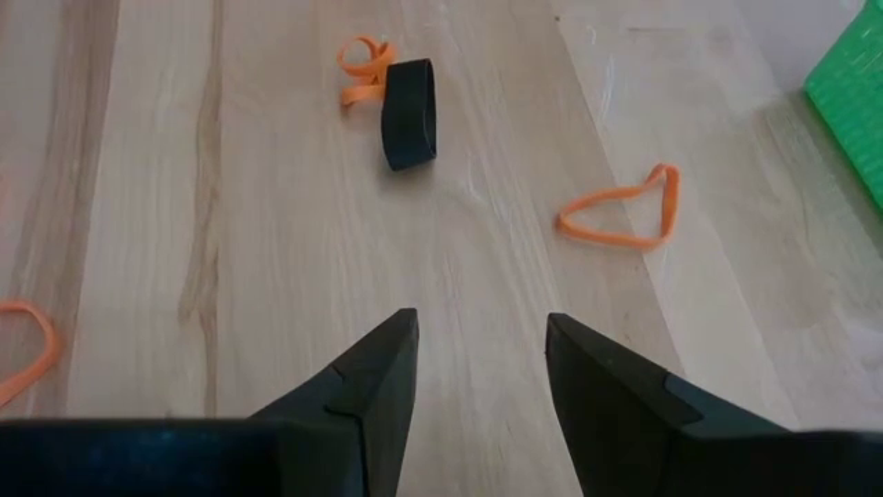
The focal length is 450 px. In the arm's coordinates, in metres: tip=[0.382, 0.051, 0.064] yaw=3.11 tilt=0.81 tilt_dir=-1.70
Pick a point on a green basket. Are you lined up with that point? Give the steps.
Green basket: pixel (845, 83)
Going straight down, the gripper lands at: (451, 378)
Offset right in the image ≈ 0.225 m
Offset up in the image ≈ 0.167 m
Image right, in the arm's axes = (cos(yaw), sin(yaw)) = (cos(3.11), sin(3.11)) = (-1.000, 0.032)
Image up, in the arm's axes = (-sin(yaw), cos(yaw)) = (-0.032, -1.000)
Move = offset right * image right + offset up * image up = 0.225 * (-1.000, 0.032) + 0.167 * (-0.032, -1.000) = (-0.230, -0.160) m
Goal = tip + move = (0.382, 0.051) + (-0.230, -0.160) = (0.152, -0.109) m
Distance to move = sqrt((-0.230)^2 + (-0.160)^2) = 0.280 m
Lined up (within 0.02 m)? 0.280 >= 0.02, so no
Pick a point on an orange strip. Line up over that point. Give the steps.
Orange strip: pixel (667, 171)
Going straight down, the gripper lands at: (451, 378)
Offset right in the image ≈ 0.115 m
Offset up in the image ≈ 0.110 m
Image right, in the arm's axes = (cos(yaw), sin(yaw)) = (cos(3.11), sin(3.11)) = (-1.000, 0.032)
Image up, in the arm's axes = (-sin(yaw), cos(yaw)) = (-0.032, -1.000)
Move = offset right * image right + offset up * image up = 0.115 * (-1.000, 0.032) + 0.110 * (-0.032, -1.000) = (-0.119, -0.106) m
Goal = tip + move = (0.382, 0.051) + (-0.119, -0.106) = (0.263, -0.055) m
Distance to move = sqrt((-0.119)^2 + (-0.106)^2) = 0.159 m
Lined up already (within 0.02 m)? 0.159 >= 0.02, so no
